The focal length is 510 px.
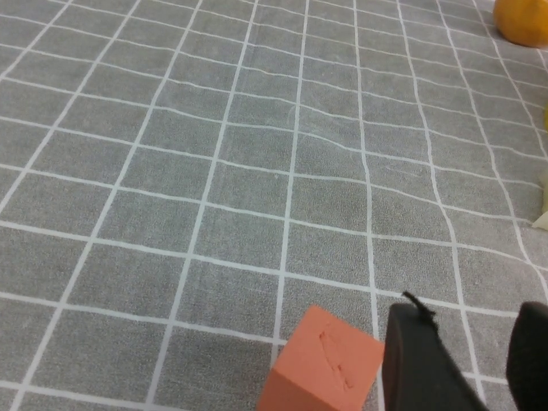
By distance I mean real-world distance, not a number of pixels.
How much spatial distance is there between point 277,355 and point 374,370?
0.05m

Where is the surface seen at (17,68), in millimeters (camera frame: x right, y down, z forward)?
(-164, -87, 331)

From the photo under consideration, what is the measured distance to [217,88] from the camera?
14.32 inches

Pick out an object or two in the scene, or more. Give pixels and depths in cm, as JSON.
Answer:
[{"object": "orange cube", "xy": [326, 362], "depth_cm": 18.8}]

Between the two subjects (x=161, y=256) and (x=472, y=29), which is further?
(x=472, y=29)

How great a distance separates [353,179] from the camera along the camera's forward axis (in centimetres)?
32.2

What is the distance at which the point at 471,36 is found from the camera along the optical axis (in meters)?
0.52

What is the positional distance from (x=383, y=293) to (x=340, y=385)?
87mm

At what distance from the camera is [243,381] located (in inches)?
8.33

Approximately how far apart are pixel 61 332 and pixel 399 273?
16.7 cm

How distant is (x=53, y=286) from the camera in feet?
0.74

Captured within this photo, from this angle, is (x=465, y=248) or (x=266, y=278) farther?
(x=465, y=248)

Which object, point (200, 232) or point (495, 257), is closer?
point (200, 232)

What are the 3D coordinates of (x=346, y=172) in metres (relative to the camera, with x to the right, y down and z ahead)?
(0.046, -0.021, 0.326)

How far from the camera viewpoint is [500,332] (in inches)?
10.23

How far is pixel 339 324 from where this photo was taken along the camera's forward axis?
0.20 m

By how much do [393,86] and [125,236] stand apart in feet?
0.86

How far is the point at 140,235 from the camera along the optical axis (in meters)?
0.26
